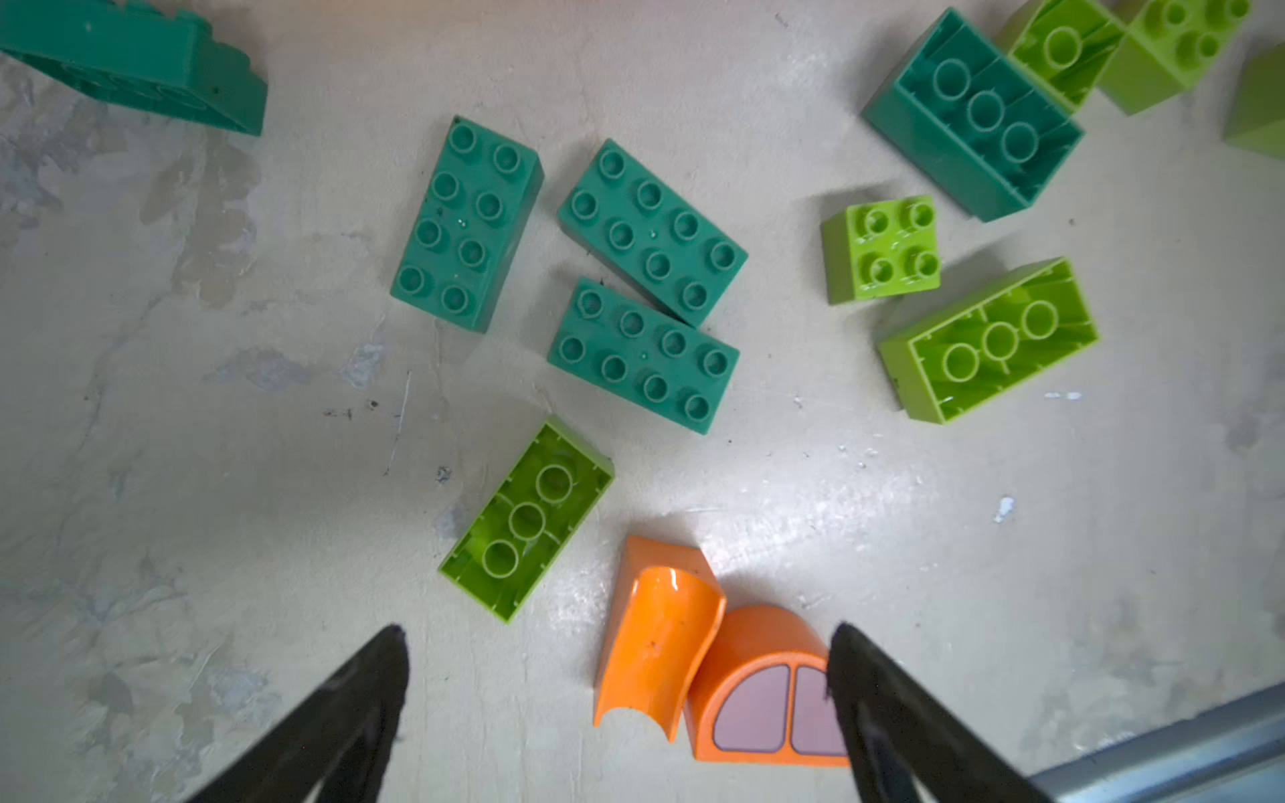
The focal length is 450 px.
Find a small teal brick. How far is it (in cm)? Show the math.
Location: (622, 213)
Edge pixels: (580, 179), (723, 292)
Span in the image = √((723 - 580)² + (292 - 179)²) = 182 px
True span ≈ 6.2 cm
Depth = focal length × true span / span in the image = 450 × 6.2 / 182 = 15.3 cm
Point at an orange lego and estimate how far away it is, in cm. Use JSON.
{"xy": [760, 706], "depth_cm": 15.7}
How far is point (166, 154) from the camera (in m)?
0.173
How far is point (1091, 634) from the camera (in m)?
0.190
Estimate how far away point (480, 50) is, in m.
0.174
